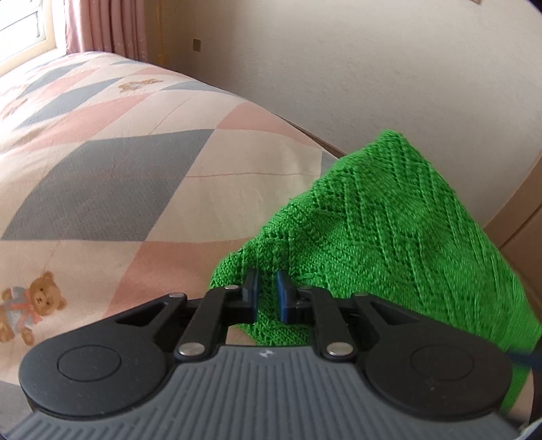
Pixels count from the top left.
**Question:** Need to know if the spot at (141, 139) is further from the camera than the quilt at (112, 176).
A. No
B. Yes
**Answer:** B. Yes

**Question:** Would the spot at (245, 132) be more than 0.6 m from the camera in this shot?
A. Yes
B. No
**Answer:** B. No

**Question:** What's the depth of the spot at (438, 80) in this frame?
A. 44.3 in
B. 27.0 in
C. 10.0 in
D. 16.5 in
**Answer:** B. 27.0 in

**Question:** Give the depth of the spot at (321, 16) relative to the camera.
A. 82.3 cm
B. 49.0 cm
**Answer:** A. 82.3 cm

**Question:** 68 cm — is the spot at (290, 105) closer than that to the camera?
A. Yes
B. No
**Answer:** B. No

